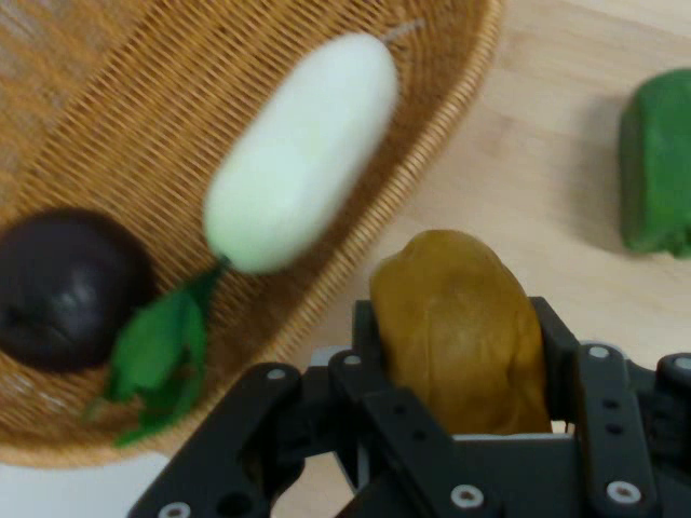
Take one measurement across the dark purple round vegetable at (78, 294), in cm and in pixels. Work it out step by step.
True size ≈ 7.5 cm
Endpoints: (78, 209), (78, 371)
Size in the image = 371 - 209 = 162 px
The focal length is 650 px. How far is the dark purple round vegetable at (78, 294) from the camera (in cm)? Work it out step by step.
Distance = focal length * true size / size in the image = 650 * 7.5 / 162 = 30.1 cm
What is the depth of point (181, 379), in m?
0.292
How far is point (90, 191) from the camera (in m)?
0.370
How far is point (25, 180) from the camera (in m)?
0.376
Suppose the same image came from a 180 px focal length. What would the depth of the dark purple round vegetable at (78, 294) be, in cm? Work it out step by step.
Distance = focal length * true size / size in the image = 180 * 7.5 / 162 = 8.3 cm
